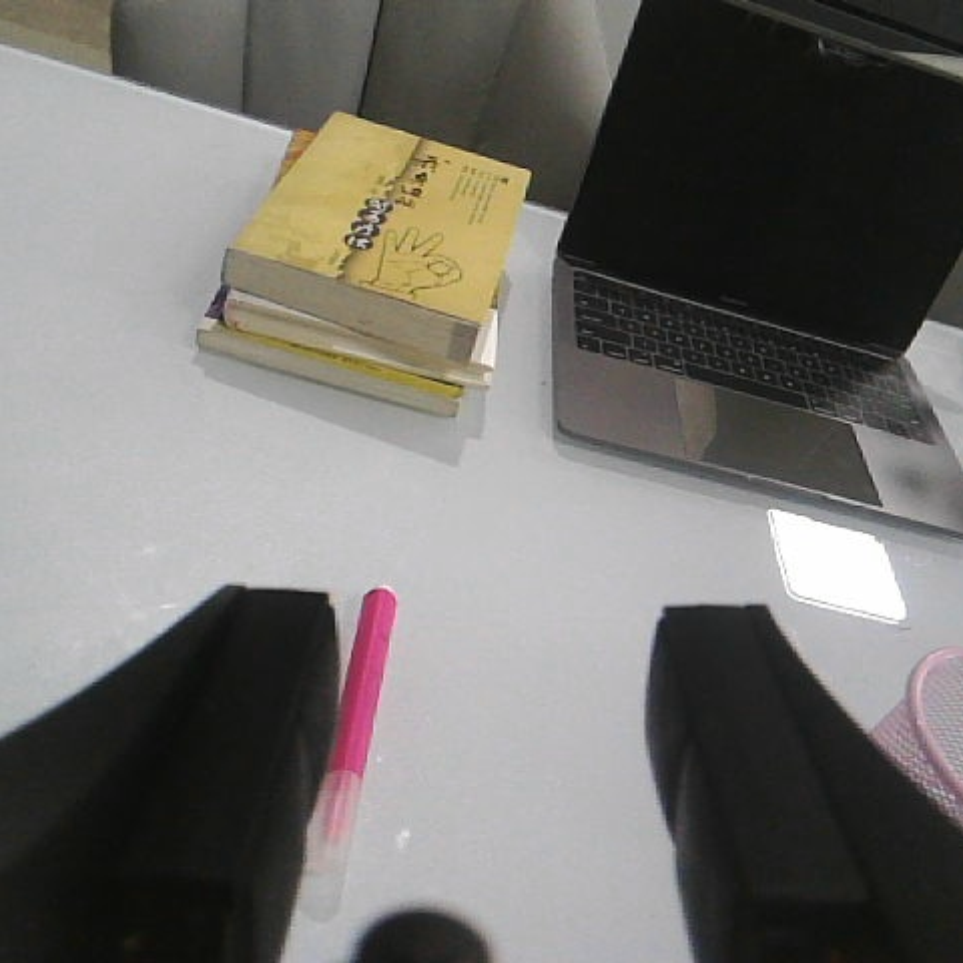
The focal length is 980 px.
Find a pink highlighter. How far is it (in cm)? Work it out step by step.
Pixel: (330, 837)
Edge pixels: (313, 915), (378, 588)
Size in the image = √((378 - 313)² + (915 - 588)²) = 333 px
True size ≈ 13.7 cm
Depth = focal length × true size / size in the image = 980 × 13.7 / 333 = 40.3 cm
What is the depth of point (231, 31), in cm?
94.9
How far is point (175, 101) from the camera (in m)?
0.76
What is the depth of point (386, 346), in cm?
56.2
